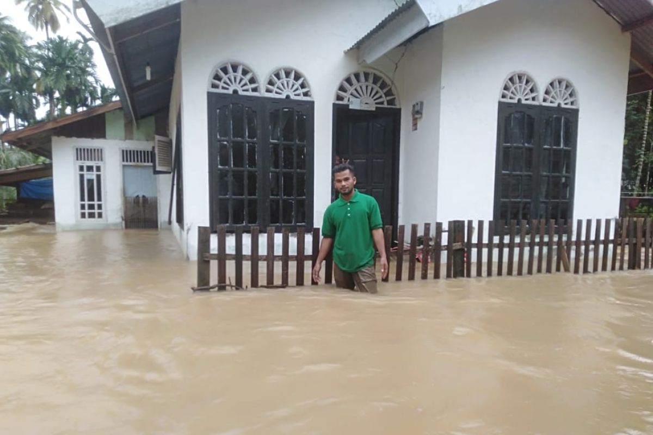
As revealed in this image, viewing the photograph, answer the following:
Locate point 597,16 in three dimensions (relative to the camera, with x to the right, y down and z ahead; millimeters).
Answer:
(4726, -3503, 7223)

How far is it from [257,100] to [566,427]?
5.85m

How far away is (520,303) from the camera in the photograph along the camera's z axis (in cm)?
439

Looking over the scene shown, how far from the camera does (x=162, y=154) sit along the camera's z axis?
1029 centimetres

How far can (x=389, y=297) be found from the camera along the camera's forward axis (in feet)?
14.6

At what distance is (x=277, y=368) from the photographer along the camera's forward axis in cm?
274

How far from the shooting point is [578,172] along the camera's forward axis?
7.34 m

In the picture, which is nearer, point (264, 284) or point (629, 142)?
point (264, 284)

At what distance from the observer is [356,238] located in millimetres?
4344

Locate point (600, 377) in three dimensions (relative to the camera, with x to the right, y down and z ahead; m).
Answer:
(1.76, 1.03, 2.66)

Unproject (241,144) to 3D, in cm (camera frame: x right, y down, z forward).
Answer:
(-136, -116, 660)

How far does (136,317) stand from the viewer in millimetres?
3773

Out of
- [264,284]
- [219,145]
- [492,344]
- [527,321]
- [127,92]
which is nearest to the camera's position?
[492,344]

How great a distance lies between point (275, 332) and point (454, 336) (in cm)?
145

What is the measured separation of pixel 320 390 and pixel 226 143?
16.0ft

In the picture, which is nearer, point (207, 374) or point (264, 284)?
point (207, 374)

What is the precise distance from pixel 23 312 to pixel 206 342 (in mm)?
2155

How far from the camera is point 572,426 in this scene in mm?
2115

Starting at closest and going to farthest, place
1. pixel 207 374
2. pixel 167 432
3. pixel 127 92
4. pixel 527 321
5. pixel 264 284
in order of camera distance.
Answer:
pixel 167 432, pixel 207 374, pixel 527 321, pixel 264 284, pixel 127 92

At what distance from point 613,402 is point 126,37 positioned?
22.1 ft

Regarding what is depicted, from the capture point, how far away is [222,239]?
4.43 meters

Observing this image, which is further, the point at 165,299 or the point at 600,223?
the point at 600,223

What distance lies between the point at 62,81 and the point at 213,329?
27062 millimetres
